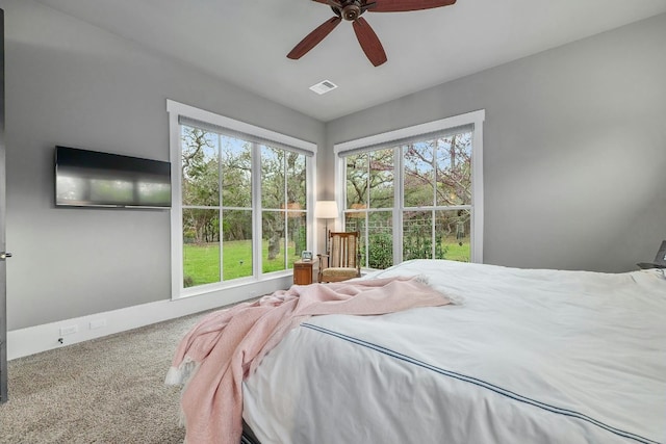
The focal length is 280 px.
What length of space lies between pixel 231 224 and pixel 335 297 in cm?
290

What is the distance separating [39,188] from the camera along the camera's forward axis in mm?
2414

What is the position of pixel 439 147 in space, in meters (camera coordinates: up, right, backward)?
(1.04, 1.48, -3.88)

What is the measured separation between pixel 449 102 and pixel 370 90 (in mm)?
1056

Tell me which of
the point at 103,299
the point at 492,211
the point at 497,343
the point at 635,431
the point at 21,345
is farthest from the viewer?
the point at 492,211

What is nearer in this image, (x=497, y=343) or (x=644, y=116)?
(x=497, y=343)

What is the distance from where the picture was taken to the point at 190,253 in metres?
3.45

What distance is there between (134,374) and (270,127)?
3.39 metres

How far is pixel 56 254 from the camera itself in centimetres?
249

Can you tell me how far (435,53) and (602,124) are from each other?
178cm

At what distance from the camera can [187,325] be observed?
9.77 feet

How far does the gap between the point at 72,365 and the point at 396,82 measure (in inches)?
173

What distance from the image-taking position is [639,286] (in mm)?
1562

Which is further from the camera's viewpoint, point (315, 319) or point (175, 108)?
point (175, 108)

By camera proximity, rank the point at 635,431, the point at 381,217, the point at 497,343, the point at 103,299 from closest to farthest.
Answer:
the point at 635,431 < the point at 497,343 < the point at 103,299 < the point at 381,217

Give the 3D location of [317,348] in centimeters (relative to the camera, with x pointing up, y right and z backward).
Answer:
(-43, -5, -96)

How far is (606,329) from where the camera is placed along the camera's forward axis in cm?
104

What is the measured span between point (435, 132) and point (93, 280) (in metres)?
4.24

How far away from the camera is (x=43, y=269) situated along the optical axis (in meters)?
2.43

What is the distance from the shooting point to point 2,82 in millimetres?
1783

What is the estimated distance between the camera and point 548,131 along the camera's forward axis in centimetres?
300

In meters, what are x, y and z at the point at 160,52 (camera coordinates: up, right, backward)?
(1.87, -1.90, -3.09)

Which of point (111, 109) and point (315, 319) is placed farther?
point (111, 109)
